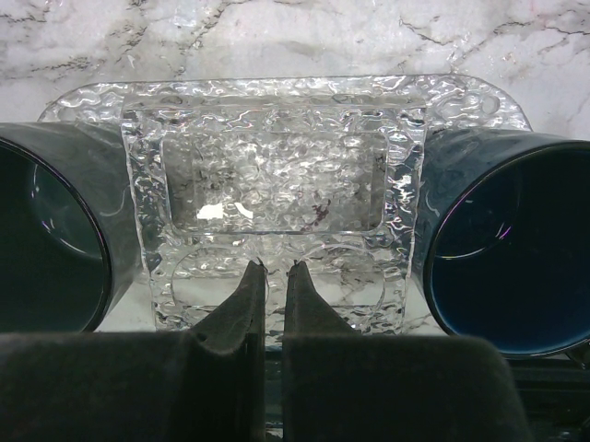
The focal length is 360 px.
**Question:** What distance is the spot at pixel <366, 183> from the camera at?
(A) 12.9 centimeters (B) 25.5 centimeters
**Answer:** A

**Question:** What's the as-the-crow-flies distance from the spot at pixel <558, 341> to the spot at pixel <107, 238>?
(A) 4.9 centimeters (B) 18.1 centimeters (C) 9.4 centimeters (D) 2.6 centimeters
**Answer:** B

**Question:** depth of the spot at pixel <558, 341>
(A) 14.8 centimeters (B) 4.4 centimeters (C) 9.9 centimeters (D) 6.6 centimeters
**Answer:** A

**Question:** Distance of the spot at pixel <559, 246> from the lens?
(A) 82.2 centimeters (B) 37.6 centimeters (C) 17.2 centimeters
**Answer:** C

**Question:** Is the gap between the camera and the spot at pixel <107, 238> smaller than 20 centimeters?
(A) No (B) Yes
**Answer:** B

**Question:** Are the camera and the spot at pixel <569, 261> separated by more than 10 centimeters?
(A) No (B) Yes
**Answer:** B

